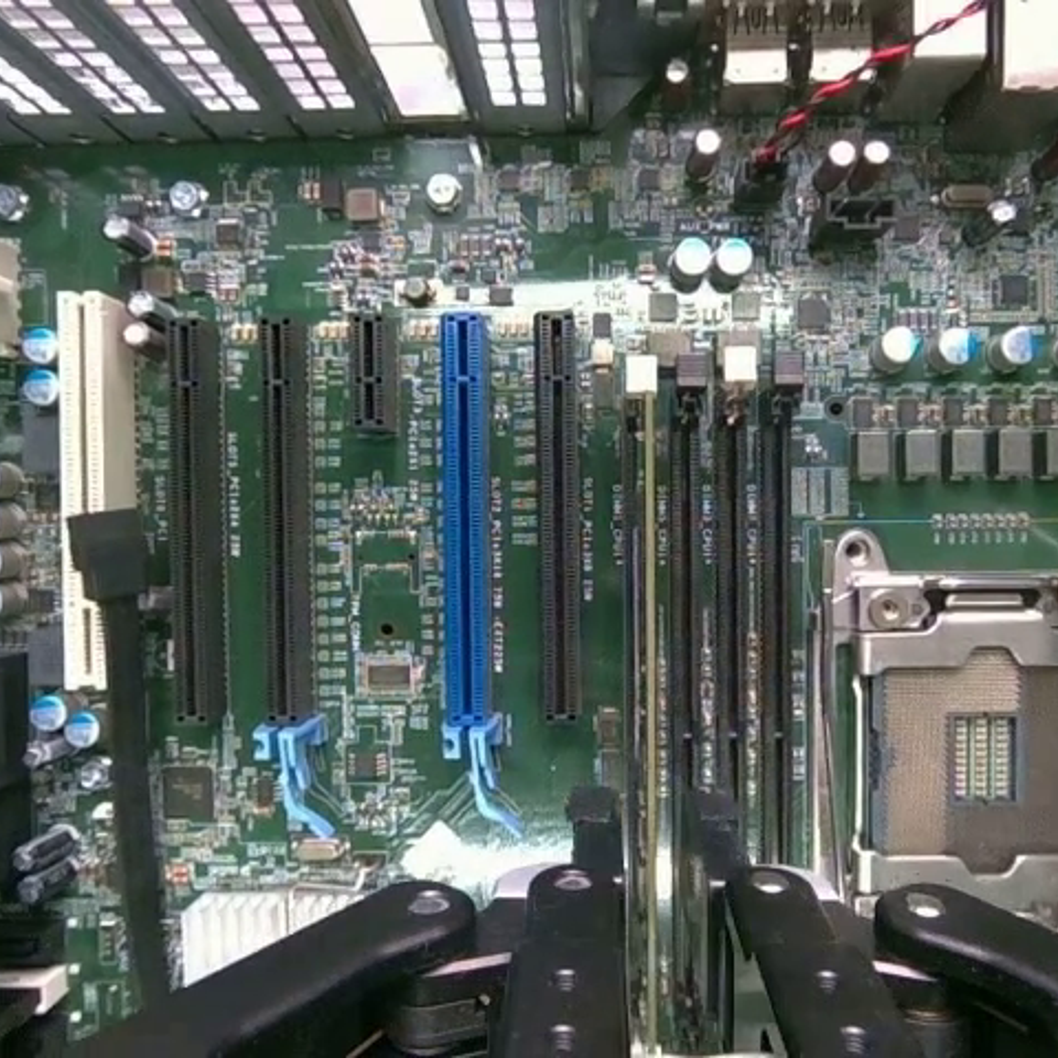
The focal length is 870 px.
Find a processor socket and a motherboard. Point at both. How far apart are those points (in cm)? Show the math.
Processor socket: pixel (992, 684), depth ≈ 19.3 cm
Motherboard: pixel (552, 468), depth ≈ 19.4 cm
Offset in the image plane ≈ 11.0 cm
Depth offset = 19.4 - 19.3 = 0.1 cm
Straight-line distance = √(offset in the image plane² + depth offset²) = √(11.0² + 0.1²) = 11.0 cm
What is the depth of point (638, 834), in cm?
19.5
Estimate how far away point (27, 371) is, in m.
0.197
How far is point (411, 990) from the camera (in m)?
0.091
